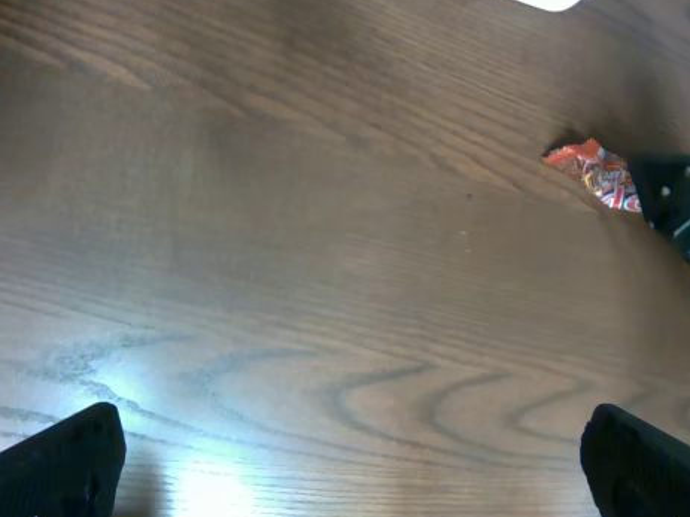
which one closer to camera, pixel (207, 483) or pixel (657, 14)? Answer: pixel (207, 483)
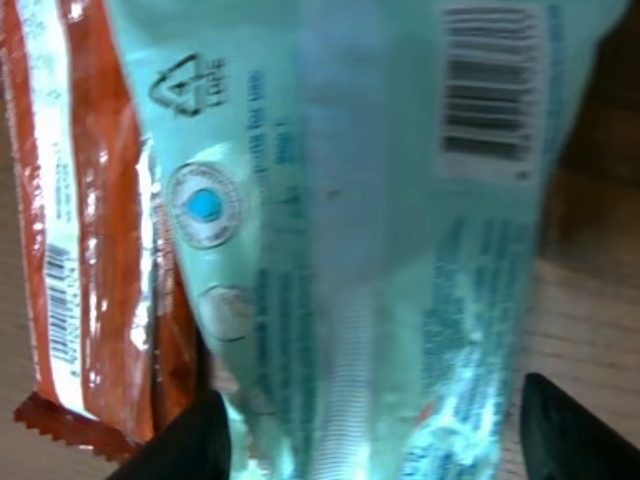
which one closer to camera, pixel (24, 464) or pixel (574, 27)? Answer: pixel (574, 27)
